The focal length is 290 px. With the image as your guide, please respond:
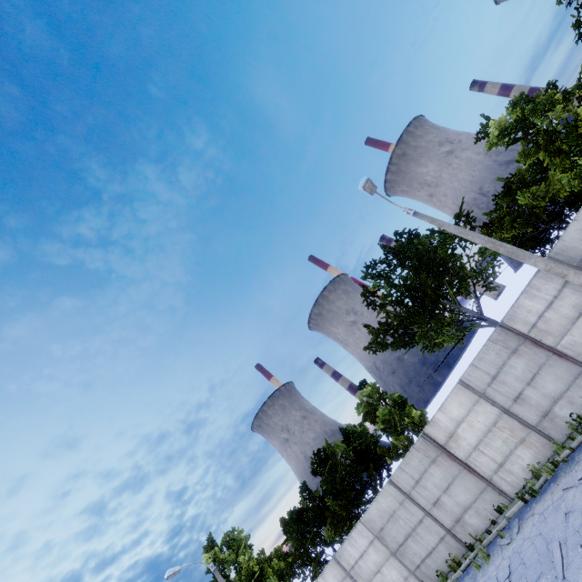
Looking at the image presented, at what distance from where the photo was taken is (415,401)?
77312 millimetres

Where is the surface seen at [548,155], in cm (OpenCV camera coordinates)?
(1095, -574, 1236)

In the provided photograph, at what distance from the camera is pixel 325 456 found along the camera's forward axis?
67.8 ft

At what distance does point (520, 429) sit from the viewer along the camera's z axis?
36.9ft

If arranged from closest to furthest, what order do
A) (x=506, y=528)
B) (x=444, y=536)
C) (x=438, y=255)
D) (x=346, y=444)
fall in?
(x=506, y=528) → (x=444, y=536) → (x=438, y=255) → (x=346, y=444)

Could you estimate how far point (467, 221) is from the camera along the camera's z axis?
47.5 ft

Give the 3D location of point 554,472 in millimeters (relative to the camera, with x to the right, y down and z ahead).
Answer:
(9061, 6244, 10016)

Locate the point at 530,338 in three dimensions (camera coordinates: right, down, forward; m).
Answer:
(9.13, 1.82, 11.09)

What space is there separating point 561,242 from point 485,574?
39.6 feet

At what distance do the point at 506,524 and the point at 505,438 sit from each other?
114 inches

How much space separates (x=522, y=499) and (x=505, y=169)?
8279 centimetres

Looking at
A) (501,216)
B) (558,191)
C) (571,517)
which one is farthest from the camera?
(501,216)

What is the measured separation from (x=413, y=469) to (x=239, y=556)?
58.0 feet

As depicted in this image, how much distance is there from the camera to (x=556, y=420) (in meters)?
10.7

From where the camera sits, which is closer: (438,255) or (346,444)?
(438,255)

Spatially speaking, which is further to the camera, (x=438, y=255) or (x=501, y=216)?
(x=438, y=255)

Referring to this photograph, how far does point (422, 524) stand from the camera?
12953mm

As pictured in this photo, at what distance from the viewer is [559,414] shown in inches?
419

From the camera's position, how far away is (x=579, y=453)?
30.7 ft

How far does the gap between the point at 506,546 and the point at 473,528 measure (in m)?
2.33

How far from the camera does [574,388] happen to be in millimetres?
10453

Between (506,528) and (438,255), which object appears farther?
(438,255)

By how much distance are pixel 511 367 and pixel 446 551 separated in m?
8.46
